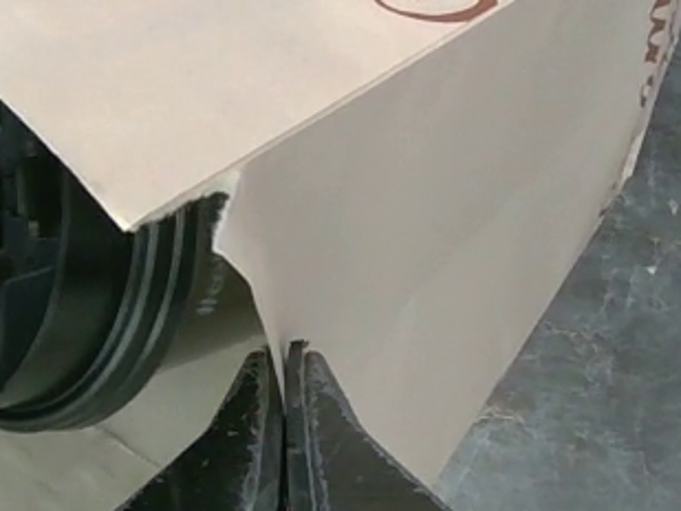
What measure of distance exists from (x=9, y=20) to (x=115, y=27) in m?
0.01

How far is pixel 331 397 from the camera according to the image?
0.12 meters

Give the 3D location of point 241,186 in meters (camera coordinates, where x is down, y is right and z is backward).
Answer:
(-0.009, -0.013, -0.122)

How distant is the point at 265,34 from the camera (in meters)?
0.14

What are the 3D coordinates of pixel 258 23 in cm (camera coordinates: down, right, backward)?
(-3.4, -1.2, -14.0)

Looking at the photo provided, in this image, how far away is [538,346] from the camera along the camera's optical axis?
0.36 meters

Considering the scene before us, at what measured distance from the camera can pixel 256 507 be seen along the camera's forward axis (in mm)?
86

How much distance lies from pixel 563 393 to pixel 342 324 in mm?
221

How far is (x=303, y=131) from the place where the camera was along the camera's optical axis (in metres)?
0.13

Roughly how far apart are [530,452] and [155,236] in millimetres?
239

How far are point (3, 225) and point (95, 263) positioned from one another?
2.3 cm

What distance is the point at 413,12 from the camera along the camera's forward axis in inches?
6.26

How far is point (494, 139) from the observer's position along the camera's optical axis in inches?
7.31

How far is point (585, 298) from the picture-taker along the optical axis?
36.0 centimetres

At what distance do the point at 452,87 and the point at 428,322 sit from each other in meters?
0.05

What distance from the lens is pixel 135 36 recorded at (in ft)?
0.42

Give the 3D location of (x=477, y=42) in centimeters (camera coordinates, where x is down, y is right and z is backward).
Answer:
(-3.7, 2.4, -16.7)
